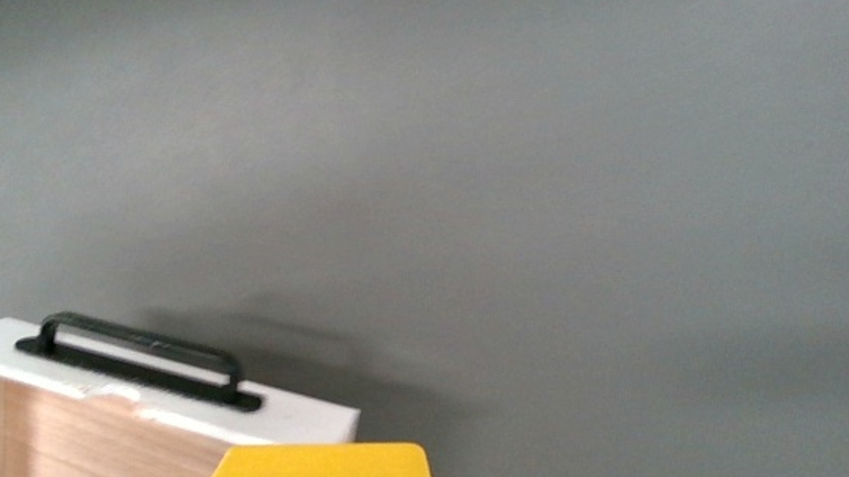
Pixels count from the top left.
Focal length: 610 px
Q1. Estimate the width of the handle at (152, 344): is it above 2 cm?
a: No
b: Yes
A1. b: Yes

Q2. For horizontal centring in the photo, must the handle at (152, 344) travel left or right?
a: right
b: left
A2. a: right

